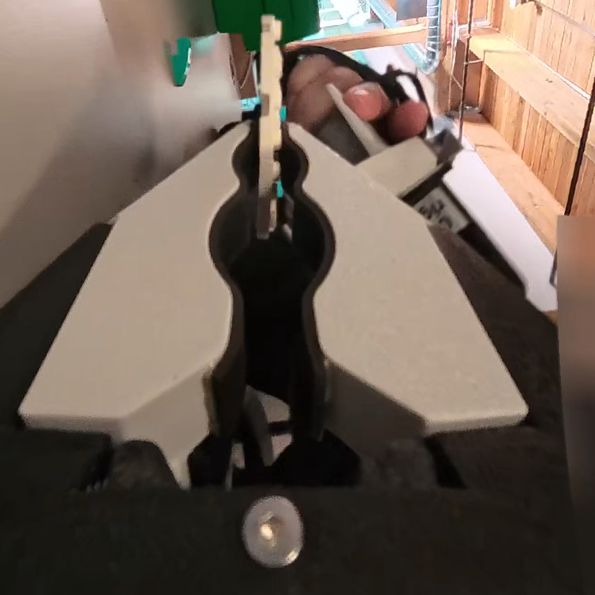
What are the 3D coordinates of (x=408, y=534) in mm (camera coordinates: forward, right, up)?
(57, 10, -22)

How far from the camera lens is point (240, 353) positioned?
0.08 m

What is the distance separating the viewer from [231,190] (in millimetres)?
101

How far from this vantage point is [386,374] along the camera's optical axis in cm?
7.4

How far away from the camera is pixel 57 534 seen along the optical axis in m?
0.06

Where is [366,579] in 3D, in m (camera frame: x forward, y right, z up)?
(0.054, 0.006, -0.024)

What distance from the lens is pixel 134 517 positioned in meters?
0.06

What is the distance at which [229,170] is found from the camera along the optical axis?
107mm

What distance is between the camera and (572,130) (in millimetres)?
4183

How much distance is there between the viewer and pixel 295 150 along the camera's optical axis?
0.382ft

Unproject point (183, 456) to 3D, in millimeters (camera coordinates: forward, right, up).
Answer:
(78, -16, -21)

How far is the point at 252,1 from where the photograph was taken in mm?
435
